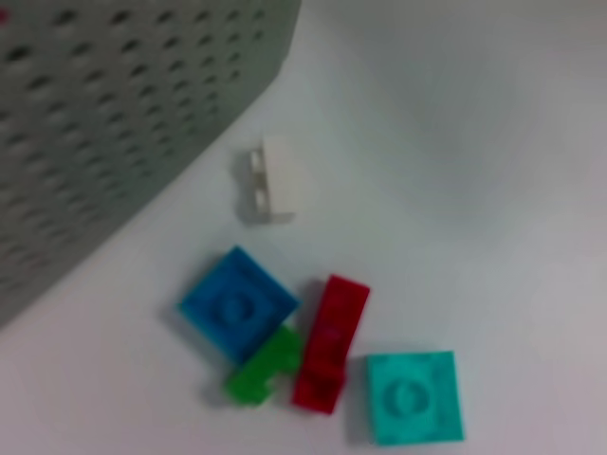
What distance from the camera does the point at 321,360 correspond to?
0.204 meters

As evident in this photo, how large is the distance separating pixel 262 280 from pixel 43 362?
81 mm

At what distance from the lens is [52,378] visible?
0.664ft

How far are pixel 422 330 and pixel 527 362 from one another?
4.2 centimetres

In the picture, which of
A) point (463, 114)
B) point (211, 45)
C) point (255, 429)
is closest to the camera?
point (211, 45)

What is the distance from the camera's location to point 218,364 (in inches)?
8.22

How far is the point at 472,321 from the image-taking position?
0.221m

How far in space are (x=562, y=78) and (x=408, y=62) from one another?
0.219 ft

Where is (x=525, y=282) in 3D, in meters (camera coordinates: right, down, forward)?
(0.089, 0.020, 0.227)

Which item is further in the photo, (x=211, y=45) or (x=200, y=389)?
(x=200, y=389)

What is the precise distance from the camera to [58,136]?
12.8cm

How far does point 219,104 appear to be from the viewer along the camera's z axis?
0.189 meters

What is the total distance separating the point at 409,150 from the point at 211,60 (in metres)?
0.102

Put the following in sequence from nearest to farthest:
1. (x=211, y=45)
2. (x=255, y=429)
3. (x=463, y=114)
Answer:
(x=211, y=45) < (x=255, y=429) < (x=463, y=114)

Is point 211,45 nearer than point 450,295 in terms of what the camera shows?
Yes

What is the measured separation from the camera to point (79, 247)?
0.187m

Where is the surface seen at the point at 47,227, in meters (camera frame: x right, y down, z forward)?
(-0.067, -0.001, 0.157)

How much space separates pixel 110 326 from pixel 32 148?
9.9 centimetres

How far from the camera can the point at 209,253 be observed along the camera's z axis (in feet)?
0.711

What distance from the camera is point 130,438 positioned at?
0.201m

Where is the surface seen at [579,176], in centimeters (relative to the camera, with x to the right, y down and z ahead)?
(11.5, -2.2, 23.8)

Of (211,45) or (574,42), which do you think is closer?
(211,45)

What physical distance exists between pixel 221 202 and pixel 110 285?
0.051 metres
